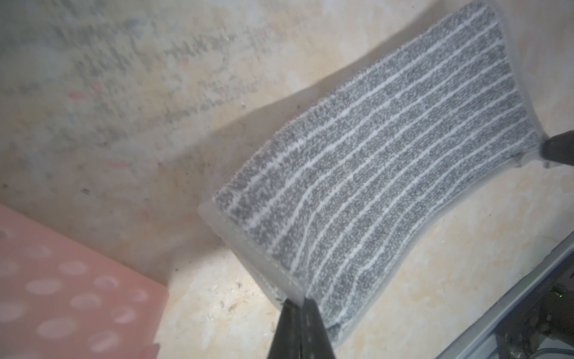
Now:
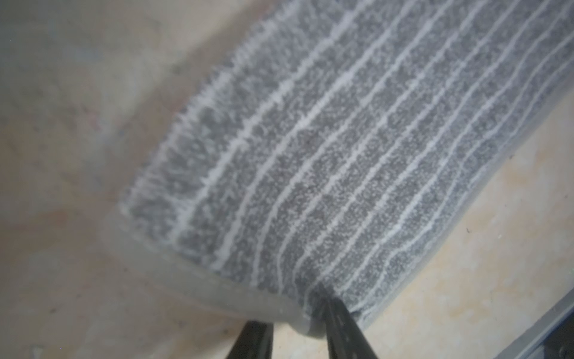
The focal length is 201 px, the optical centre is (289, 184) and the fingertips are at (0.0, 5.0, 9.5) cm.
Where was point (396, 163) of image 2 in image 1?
[358, 204]
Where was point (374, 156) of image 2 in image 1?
[345, 196]
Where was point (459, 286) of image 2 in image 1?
[416, 276]
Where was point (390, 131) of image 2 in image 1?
[354, 183]
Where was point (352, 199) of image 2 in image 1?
[331, 221]
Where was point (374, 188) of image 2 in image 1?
[344, 218]
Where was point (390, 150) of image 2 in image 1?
[354, 195]
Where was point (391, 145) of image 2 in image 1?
[355, 192]
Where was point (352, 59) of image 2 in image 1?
[335, 138]
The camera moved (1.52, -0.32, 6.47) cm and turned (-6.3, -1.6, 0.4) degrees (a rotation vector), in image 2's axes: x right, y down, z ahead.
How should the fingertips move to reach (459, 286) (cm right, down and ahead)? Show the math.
Same point in image 1: (416, 276)
Lens distortion: small
Without the rotation = (416, 276) rotated by (6.3, 1.6, -0.4) degrees = (419, 251)
Shift in x = 419 - 459 = -40 px
Pixels from centre = 419 - 289 = 130 px
Depth = (focal length * move right - pixels from centre * move ahead) / shift = (201 * 1.52 - 130 * 6.47) / (-40) = (305.52 - 841.1) / (-40) = -535.58 / (-40) = 13.4 cm
Right of the camera: about 11.3 cm
Down from the camera: about 6.4 cm
From the fingertips = (right, down, depth) - fingertips = (11.3, 6.4, 13.4) - (0.0, 5.0, 9.5) = (11.3, 1.4, 3.9) cm
Between the fingers? no
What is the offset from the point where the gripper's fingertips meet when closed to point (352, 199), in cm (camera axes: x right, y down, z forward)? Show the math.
Same point in image 1: (331, 221)
Lens distortion: small, but non-square pixels can throw off triangulation
Estimated depth: about 7.9 cm
Right of the camera = (x - centre x) * depth / focal length = (352 - 289) * 7.9 / 201 = 2.5 cm
Down from the camera = (y - centre y) * depth / focal length = (199 - 184) * 7.9 / 201 = 0.6 cm
From the fingertips = (right, down, depth) - fingertips = (2.5, 0.6, 7.9) - (0.0, 5.0, 9.5) = (2.5, -4.4, -1.6) cm
Between the fingers? no
